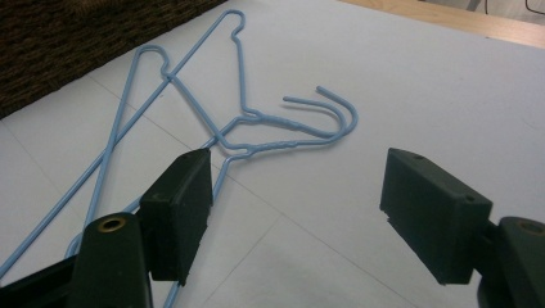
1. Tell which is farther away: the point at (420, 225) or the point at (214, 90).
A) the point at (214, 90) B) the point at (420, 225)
A
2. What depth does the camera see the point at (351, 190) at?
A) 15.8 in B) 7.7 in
B
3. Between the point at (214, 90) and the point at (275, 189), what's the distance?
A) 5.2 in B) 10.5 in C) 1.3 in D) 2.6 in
A
